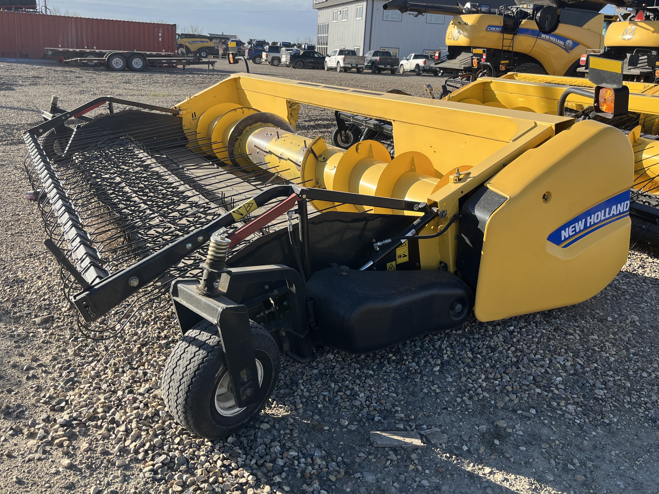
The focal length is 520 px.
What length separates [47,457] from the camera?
2015mm

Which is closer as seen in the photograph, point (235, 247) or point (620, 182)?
point (235, 247)

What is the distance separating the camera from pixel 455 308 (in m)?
2.63

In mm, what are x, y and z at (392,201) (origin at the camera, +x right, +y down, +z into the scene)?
(307, -220, 2530)

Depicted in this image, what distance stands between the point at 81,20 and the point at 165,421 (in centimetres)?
2798

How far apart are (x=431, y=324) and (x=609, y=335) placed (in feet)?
3.70

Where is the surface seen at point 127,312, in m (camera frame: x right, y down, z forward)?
(-0.90, 0.29, 2.33)

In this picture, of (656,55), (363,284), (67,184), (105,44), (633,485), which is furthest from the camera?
(105,44)

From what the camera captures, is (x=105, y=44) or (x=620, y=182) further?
(x=105, y=44)

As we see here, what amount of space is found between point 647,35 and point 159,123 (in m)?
6.79

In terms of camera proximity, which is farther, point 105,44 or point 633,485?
point 105,44

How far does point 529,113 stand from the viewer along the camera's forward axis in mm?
3008

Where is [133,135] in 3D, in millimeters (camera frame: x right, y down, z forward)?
(-1724, -977, 4599)

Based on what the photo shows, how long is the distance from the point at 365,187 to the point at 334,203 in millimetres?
258

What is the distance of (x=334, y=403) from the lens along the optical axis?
2346mm

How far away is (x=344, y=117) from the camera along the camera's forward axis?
5882mm

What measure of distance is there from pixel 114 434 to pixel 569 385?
2066mm

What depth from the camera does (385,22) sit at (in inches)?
1456

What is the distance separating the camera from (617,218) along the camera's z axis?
2853 mm

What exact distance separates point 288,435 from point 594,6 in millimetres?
8363

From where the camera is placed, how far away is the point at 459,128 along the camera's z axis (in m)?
3.14

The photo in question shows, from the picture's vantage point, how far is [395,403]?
2351 mm

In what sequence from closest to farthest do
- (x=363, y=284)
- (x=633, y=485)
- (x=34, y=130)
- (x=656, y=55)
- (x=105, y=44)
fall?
1. (x=633, y=485)
2. (x=363, y=284)
3. (x=34, y=130)
4. (x=656, y=55)
5. (x=105, y=44)
